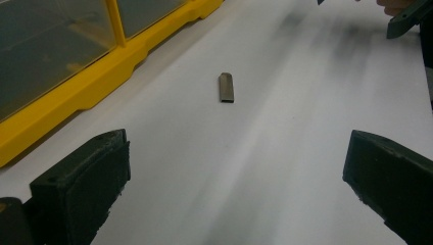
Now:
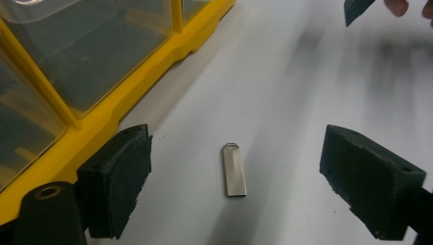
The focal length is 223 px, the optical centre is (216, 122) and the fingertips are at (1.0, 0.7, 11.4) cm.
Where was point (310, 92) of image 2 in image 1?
[288, 53]
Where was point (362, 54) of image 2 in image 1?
[332, 33]
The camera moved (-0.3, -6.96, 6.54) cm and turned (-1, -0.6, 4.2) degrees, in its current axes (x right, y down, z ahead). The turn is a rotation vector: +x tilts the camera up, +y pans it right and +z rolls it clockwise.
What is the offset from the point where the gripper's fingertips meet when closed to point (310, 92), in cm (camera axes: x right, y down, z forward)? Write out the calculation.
Same point in image 1: (288, 53)
Lens distortion: small
Corrected for the turn = (288, 53) rotated by (1, 0.6, -4.2) degrees = (286, 43)
Parallax in y = 43 − 92 = -49 px
Pixels from centre = 43 − 122 = -79 px
Depth = (focal length × move down − pixels from centre × move ahead) / parallax = (223 × (-6.96) − (-79) × 6.54) / (-49) = (-1552.08 − (-516.66)) / (-49) = -1035.42 / (-49) = 21.1 cm
Right of the camera ≈ 9.0 cm
Down from the camera ≈ -2.9 cm
From the fingertips = (right, down, depth) − fingertips = (9.0, -2.9, 21.1) − (1.0, 0.7, 11.4) = (8.0, -3.6, 9.7) cm
Between the fingers? no
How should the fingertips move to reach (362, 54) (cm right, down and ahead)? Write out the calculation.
Same point in image 1: (332, 33)
Lens distortion: small
Corrected for the turn = (332, 33) rotated by (1, 0.6, -4.2) degrees = (329, 19)
Parallax in y = 19 − 54 = -35 px
Pixels from centre = 19 − 122 = -103 px
Depth = (focal length × move down − pixels from centre × move ahead) / parallax = (223 × (-6.96) − (-103) × 6.54) / (-35) = (-1552.08 − (-673.62)) / (-35) = -878.46 / (-35) = 25.1 cm
Right of the camera ≈ 16.6 cm
Down from the camera ≈ -7.7 cm
From the fingertips = (right, down, depth) − fingertips = (16.6, -7.7, 25.1) − (1.0, 0.7, 11.4) = (15.6, -8.4, 13.7) cm
Between the fingers? no
